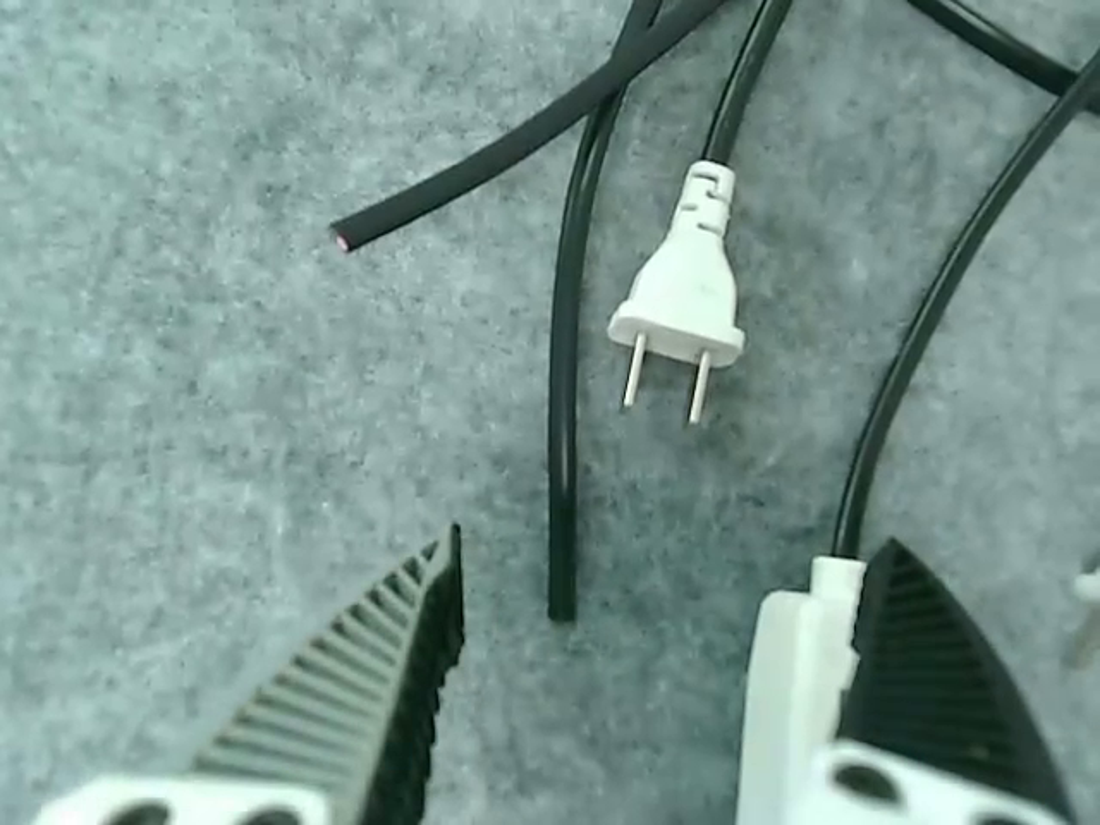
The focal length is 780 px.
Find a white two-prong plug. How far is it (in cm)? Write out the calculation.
Location: (678, 313)
Endpoints: (641, 268), (734, 317)
Span in the image = sqrt((734 - 641)^2 + (317 - 268)^2) = 105 px
Real span: about 1.8 cm
Depth = focal length * real span / span in the image = 780 * 1.8 / 105 = 13.4 cm
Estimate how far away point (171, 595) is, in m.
0.143
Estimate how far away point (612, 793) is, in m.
0.153
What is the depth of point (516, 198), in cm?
14.3
